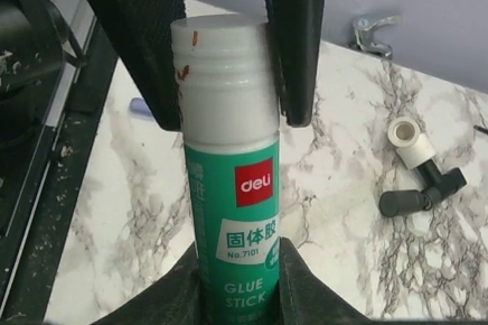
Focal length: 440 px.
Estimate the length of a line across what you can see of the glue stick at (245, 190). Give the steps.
True size ≈ 1.8 cm
Edge pixels: (190, 197), (278, 187)
Size in the image = √((278 - 190)² + (197 - 187)²) = 89 px
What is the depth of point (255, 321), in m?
0.103
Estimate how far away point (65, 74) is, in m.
0.428
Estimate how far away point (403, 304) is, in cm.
42.6
